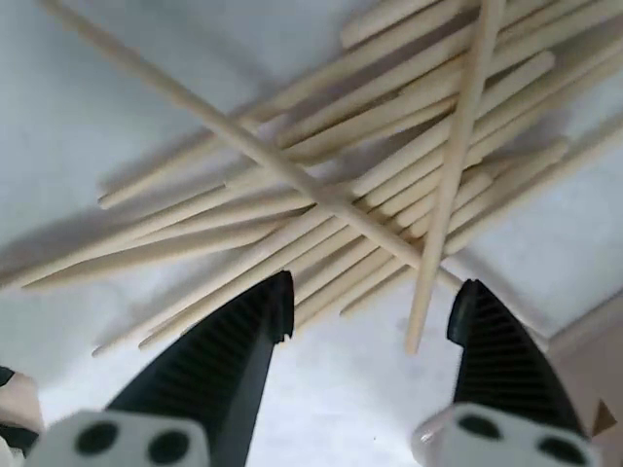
From this vantage point, how far off is the spot at pixel 44,268 in m? Leave out the unit.
0.163
Between the spot at pixel 364,204 and the spot at pixel 410,362, which is nearer the lens?
spot at pixel 364,204
Could you figure out which of the spot at pixel 193,359 and the spot at pixel 281,234 is farther away?
spot at pixel 281,234
between the spot at pixel 414,326 and the pale wooden chopsticks at 389,186 which is further from camera
spot at pixel 414,326
Find the depth of the spot at pixel 173,99. Measure in m. Leave out the unit.
0.134
Judging from the image, how far is the pale wooden chopsticks at 389,186 from the spot at pixel 193,359 in m? Leave out the unit.
0.082
